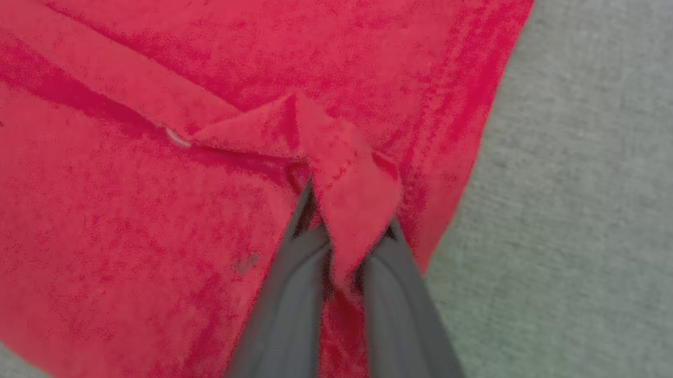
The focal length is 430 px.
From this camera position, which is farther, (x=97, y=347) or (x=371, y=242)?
(x=97, y=347)

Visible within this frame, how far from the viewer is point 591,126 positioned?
4.78 inches

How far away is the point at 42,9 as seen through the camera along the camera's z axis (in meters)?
0.122

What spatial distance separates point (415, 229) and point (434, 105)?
3.6 cm

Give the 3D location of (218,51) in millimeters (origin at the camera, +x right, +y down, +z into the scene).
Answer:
(-35, -41, 123)

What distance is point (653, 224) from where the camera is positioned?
117 millimetres

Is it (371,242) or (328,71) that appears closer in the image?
(371,242)

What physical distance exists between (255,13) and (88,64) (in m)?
0.050

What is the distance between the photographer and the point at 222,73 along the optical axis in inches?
4.78

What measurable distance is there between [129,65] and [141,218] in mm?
44

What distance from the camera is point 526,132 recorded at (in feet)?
0.395

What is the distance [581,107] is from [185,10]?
12.2 cm

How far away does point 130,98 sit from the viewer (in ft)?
0.384

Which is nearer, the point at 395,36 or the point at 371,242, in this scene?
the point at 371,242

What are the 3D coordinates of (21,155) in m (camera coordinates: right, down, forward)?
(-0.089, -0.009, 0.117)

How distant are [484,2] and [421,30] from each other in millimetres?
22

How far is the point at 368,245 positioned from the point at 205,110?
0.064 m

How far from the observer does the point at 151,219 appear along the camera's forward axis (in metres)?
0.113

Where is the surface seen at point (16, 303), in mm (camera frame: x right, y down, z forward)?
(-83, 30, 110)

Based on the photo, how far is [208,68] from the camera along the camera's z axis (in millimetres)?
122

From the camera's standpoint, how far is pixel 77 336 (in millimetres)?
109
